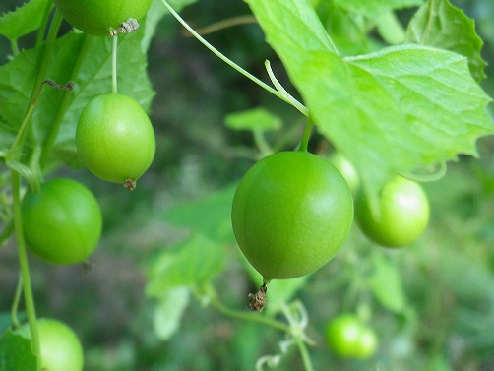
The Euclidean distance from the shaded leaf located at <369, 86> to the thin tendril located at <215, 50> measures 3.3 centimeters.
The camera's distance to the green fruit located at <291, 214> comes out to 17.3 centimeters.
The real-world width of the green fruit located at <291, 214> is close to 2.1 centimeters.
